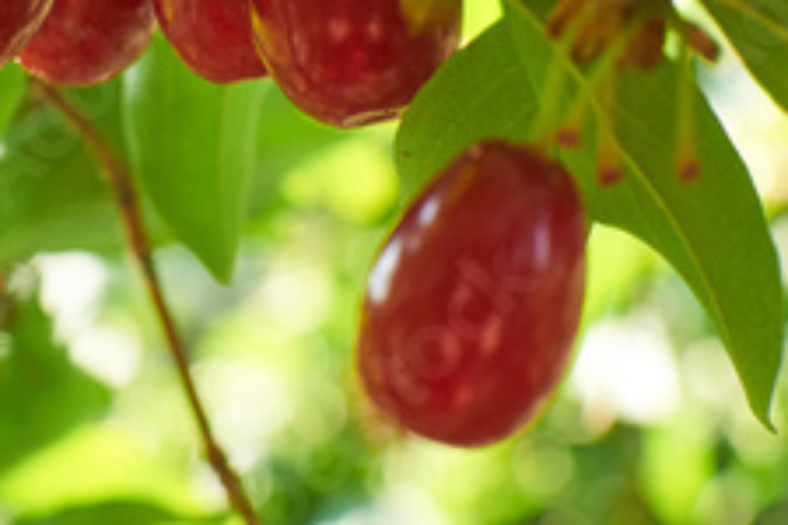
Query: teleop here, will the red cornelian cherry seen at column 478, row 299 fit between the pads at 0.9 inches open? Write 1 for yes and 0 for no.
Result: 1
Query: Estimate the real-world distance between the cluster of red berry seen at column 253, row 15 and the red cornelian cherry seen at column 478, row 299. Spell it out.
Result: One inch
